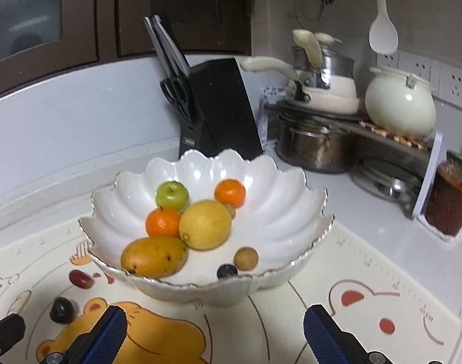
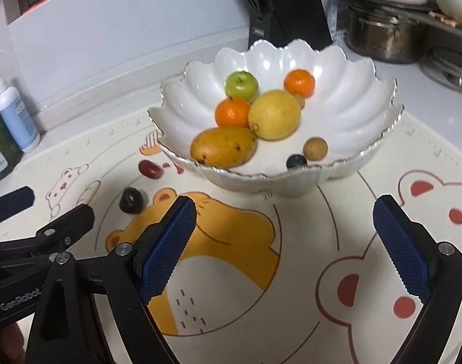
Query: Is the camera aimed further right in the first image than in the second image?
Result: yes
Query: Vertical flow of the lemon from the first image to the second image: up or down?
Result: up
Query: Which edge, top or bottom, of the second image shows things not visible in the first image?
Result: bottom
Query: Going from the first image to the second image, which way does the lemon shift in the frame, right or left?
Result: right
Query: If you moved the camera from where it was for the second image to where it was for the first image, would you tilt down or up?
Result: up
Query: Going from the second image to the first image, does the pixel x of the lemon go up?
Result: no
